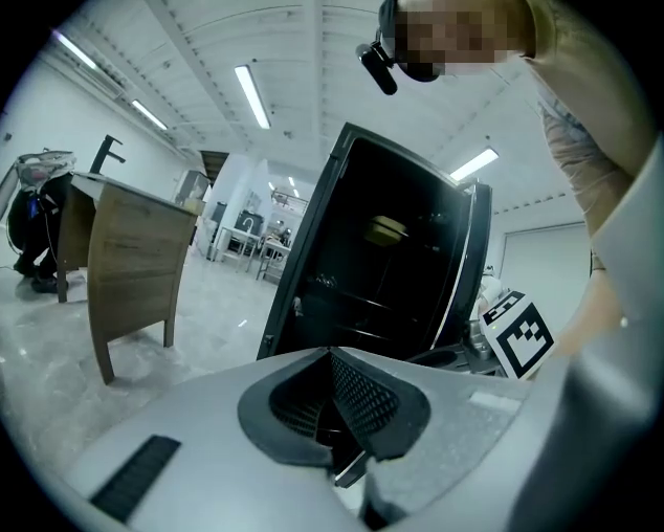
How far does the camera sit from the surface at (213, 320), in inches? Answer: 42.4in
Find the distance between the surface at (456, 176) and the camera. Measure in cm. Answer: 181.8cm
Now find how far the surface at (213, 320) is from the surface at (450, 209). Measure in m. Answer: 1.604m
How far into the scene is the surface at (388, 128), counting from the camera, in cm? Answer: 187.2cm
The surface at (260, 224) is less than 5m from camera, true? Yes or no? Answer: yes
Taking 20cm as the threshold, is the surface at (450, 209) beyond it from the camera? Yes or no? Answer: yes
